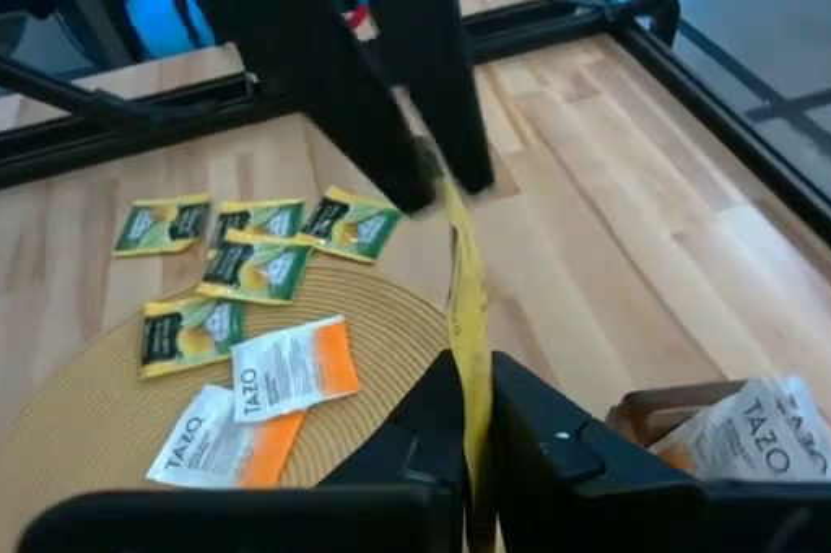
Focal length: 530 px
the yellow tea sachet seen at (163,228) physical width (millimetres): 76
